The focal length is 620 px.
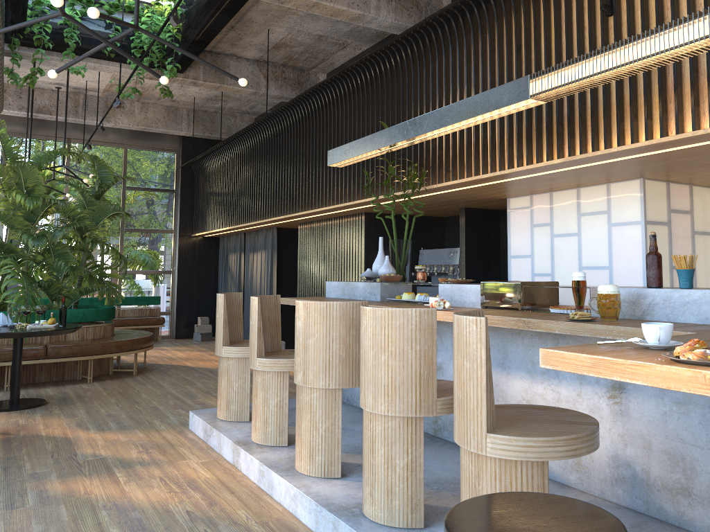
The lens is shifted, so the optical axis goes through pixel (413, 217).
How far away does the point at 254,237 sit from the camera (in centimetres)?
1078

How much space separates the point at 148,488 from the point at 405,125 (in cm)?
301

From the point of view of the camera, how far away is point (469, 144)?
513cm

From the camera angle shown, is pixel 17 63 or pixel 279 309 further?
pixel 17 63

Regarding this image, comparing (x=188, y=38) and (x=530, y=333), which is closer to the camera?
(x=530, y=333)

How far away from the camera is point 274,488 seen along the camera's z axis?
348cm

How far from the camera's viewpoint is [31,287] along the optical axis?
7274 mm

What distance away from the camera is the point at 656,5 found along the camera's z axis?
144 inches

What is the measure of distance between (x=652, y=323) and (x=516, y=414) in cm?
80

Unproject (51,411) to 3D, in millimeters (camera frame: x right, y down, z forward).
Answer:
(-3371, 1812, 5736)

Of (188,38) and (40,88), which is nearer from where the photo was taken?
(188,38)

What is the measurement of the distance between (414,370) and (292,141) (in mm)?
6012

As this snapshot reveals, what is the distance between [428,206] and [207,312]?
7286mm

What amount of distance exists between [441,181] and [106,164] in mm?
5596

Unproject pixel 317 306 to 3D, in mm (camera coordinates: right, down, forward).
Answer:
(-540, 507, 3473)

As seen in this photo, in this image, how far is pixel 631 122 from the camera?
148 inches

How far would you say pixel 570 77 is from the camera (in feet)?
11.3

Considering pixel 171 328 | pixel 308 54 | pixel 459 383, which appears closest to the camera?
pixel 459 383

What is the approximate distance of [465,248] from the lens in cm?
700

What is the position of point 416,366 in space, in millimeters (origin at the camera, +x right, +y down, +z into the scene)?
(13, 671, 2753)

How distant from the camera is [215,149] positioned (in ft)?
35.8

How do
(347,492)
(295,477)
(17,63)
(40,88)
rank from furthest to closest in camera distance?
(40,88)
(17,63)
(295,477)
(347,492)

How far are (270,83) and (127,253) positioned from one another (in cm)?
505
